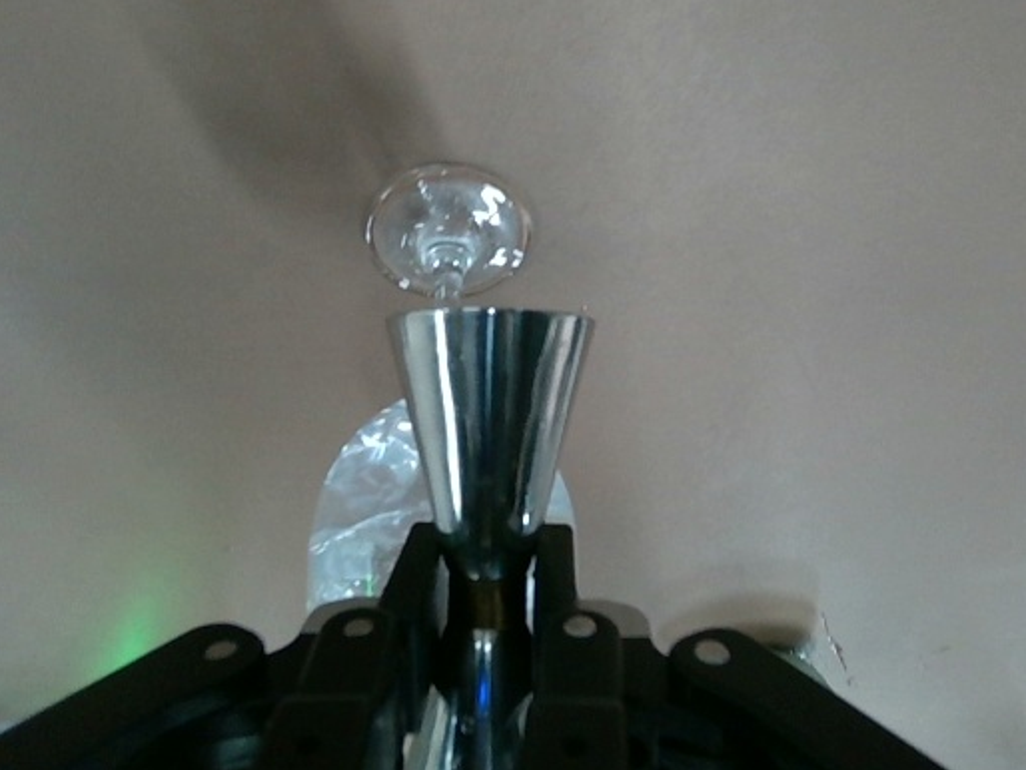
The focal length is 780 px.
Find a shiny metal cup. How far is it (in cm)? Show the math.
Position in the image: (488, 374)
Edge pixels: (491, 310), (491, 579)
Span in the image = 579 - 310 = 269 px
Physical span ≈ 5.0 cm
Depth = focal length × physical span / span in the image = 780 × 5.0 / 269 = 14.5 cm
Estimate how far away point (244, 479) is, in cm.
44.1
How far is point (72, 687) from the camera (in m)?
0.628
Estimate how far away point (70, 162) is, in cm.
28.8
